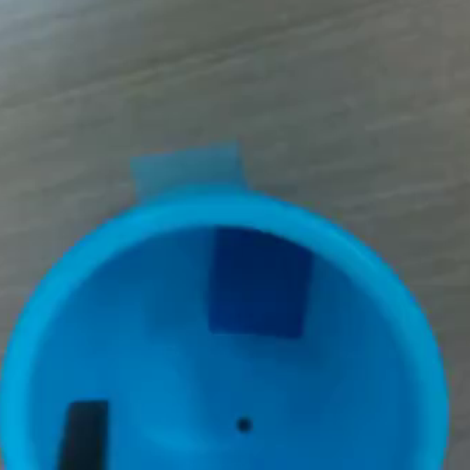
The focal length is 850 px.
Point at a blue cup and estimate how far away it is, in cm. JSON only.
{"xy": [217, 330], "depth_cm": 24.3}
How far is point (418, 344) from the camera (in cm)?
18.7
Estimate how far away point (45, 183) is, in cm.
26.5
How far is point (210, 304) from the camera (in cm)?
24.3
